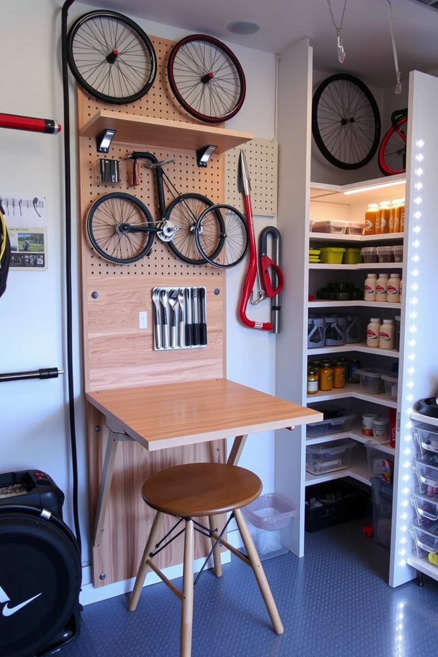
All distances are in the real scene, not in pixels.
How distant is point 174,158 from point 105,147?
12.8 inches

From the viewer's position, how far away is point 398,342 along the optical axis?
250 centimetres

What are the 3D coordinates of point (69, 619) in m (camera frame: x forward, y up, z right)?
(1.89, -1.08, -0.55)

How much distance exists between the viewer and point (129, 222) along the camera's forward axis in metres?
2.16

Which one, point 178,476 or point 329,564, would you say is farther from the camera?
point 329,564

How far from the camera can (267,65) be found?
8.29 feet

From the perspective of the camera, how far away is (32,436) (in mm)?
2074

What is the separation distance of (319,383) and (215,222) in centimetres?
102

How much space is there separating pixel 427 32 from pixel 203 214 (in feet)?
4.34

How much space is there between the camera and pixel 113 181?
2.06m

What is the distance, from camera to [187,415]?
5.69 ft

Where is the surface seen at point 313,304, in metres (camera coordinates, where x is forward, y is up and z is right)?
(2.49, 0.12, 0.46)

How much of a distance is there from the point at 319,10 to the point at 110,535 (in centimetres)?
239

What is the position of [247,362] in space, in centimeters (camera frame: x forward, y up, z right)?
(260, -17, 15)

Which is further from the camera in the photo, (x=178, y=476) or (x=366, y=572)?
(x=366, y=572)

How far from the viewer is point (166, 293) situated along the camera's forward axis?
2283mm

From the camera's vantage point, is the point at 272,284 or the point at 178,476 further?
the point at 272,284

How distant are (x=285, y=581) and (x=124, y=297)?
4.88ft

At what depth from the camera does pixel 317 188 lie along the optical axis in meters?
2.54

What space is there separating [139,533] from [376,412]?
5.02ft

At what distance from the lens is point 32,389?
2.06m
